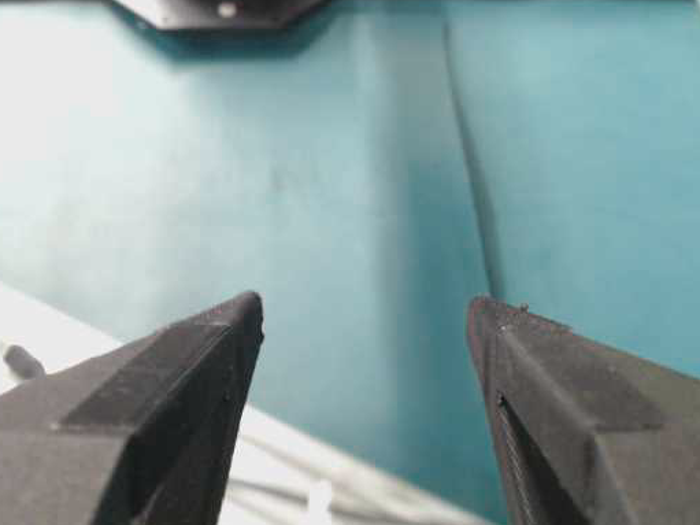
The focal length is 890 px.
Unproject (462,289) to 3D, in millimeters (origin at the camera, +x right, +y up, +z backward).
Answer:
(68, -17, -536)

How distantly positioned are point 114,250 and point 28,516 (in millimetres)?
479

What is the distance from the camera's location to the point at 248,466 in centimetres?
42.9

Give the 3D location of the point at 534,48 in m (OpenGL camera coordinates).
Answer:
(0.141, 0.163, -0.680)

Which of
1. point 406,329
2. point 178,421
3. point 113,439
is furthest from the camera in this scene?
point 406,329

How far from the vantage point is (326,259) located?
0.546 metres

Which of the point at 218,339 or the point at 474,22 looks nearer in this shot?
the point at 218,339

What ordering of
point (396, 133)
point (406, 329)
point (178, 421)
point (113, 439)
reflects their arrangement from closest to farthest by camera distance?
point (113, 439) → point (178, 421) → point (406, 329) → point (396, 133)

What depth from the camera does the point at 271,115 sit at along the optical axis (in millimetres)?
621

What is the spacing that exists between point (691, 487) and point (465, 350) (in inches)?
16.93

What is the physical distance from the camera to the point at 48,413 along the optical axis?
98mm

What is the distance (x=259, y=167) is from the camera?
0.590m

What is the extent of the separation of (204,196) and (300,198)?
6.1 cm

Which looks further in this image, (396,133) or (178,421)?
(396,133)

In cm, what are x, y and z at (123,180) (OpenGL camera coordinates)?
(-14.6, 5.3, -57.9)

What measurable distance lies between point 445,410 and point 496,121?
0.236 metres

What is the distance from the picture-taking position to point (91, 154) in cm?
59.1

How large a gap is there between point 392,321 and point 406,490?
0.117m

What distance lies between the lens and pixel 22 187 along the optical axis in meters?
0.571

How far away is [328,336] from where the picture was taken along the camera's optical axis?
512 millimetres

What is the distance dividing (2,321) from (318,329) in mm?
178

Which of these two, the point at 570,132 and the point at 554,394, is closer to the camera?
the point at 554,394

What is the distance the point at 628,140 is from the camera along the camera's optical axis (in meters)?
0.622
